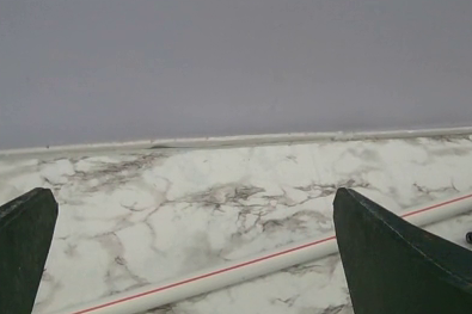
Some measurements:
how far is the hand from the white pipe at pixel (143, 299) at the finger tips
39.8 cm
